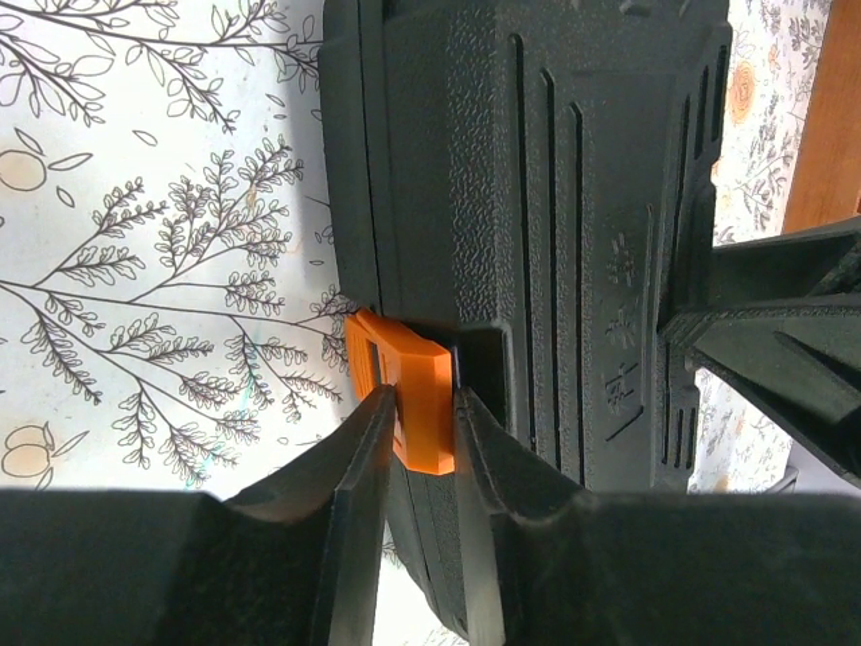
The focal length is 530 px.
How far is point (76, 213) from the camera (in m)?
0.124
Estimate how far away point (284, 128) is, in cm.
15.3
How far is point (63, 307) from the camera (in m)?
0.126
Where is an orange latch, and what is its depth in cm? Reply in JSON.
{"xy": [386, 353], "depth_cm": 14.3}
